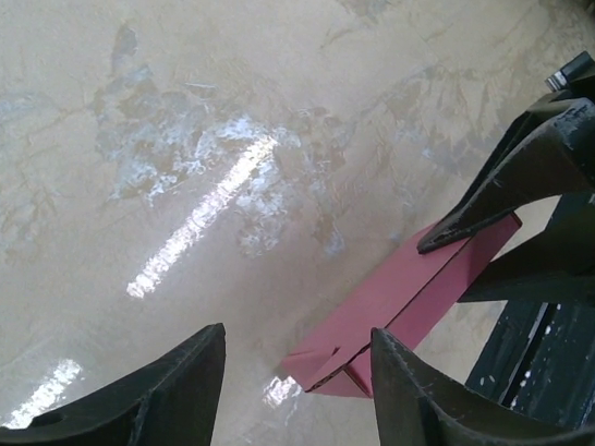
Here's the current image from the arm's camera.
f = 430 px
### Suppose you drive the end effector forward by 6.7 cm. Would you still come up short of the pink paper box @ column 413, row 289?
Nope.

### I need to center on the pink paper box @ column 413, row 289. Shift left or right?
Right.

